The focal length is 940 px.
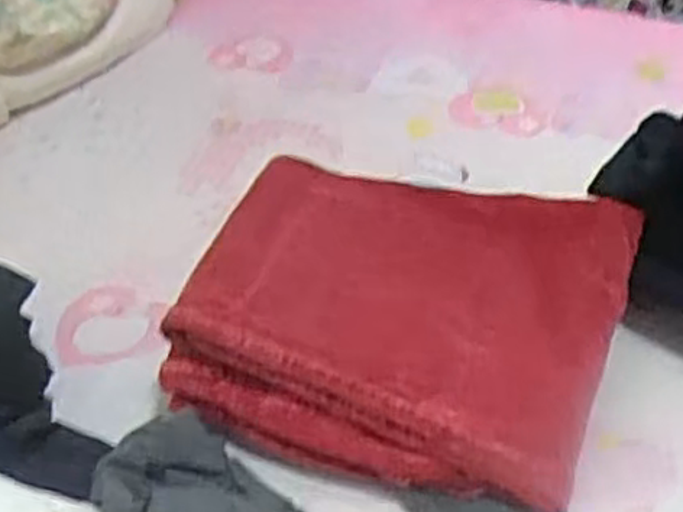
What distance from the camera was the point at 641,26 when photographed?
116.9cm

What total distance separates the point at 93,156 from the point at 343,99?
0.943 feet

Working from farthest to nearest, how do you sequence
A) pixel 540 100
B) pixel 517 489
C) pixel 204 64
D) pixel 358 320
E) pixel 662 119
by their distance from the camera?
1. pixel 204 64
2. pixel 540 100
3. pixel 662 119
4. pixel 358 320
5. pixel 517 489

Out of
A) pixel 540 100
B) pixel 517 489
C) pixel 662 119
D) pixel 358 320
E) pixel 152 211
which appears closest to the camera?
pixel 517 489

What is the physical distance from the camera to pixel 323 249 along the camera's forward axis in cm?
71.4

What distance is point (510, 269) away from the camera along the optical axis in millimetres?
706

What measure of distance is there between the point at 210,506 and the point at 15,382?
0.18 meters

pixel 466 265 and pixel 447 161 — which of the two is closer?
pixel 466 265

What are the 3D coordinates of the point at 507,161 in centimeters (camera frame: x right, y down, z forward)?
(17.5, -10.0, 98.8)

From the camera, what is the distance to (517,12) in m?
1.19

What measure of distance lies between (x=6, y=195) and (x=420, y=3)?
59.6 cm

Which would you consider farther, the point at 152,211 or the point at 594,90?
the point at 594,90

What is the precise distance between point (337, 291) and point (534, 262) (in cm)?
15.1

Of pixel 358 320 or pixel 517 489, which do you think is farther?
pixel 358 320

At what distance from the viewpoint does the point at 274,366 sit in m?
0.65

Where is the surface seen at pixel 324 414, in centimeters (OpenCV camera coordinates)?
(-1.1, 10.9, 64.3)

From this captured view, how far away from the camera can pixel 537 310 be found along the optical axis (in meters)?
0.69

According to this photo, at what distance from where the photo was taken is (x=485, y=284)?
703 mm

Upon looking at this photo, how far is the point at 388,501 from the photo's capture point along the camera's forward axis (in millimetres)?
641

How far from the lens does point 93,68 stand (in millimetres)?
1126

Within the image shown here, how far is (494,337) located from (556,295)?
6.0 centimetres

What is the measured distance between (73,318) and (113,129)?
29.7 cm

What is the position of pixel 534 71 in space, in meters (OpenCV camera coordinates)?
(0.225, -0.215, 1.092)
